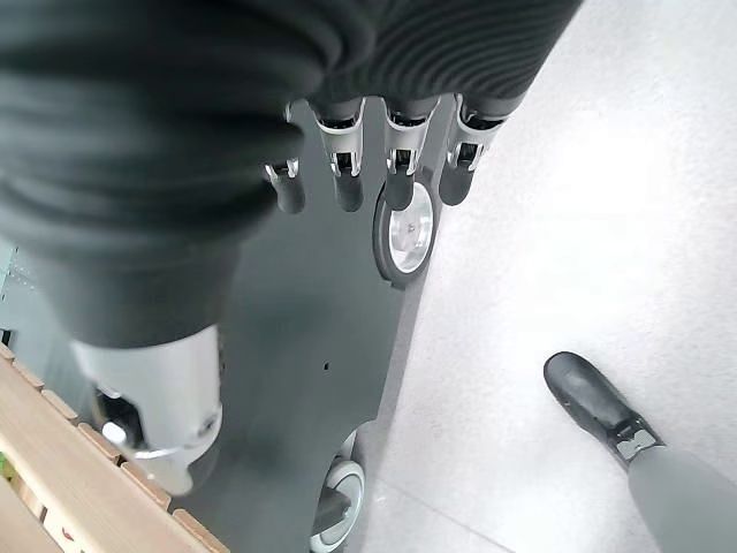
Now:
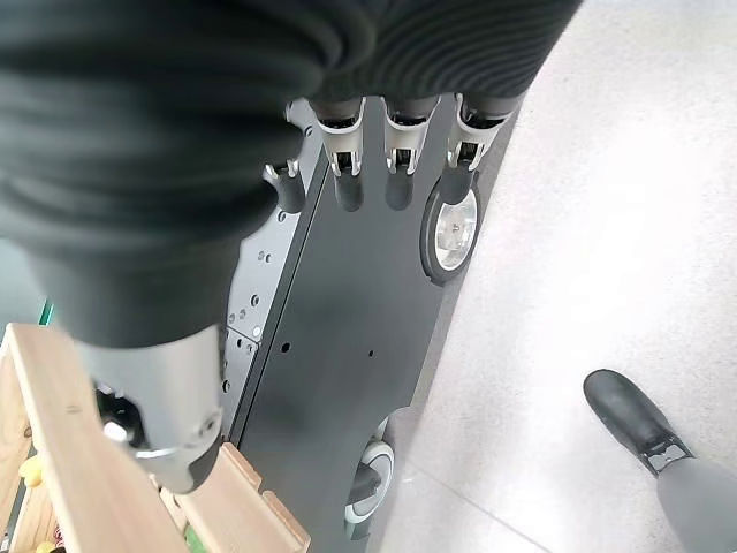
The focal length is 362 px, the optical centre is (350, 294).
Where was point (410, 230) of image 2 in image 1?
[363, 230]
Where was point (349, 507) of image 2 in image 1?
[316, 537]
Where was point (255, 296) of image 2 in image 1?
hidden
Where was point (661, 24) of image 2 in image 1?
[597, 19]
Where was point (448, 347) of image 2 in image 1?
[412, 352]
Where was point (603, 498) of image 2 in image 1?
[580, 498]
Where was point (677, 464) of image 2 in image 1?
[648, 454]
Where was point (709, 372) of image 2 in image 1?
[672, 358]
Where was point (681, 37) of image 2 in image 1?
[617, 30]
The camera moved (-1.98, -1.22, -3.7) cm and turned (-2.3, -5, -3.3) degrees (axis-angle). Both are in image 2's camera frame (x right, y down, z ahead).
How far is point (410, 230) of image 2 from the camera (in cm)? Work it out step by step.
Same point in image 1: (363, 230)
Lens distortion: small
Without the rotation = (363, 230) rotated by (2.3, 5, 3.3) degrees = (399, 216)
Disparity in y = 216 - 230 = -14 px
Pixels from centre = 216 - 294 = -78 px
Depth = (focal length * move down - pixels from centre * move ahead) / disparity = (362 * (-1.22) - (-78) * (-3.7)) / (-14) = (-441.64 - 288.6) / (-14) = -730.24 / (-14) = 52.2 cm
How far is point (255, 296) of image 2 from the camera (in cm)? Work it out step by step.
Same point in image 1: hidden, so can't triangulate
Depth by eye ~ 38.3 cm
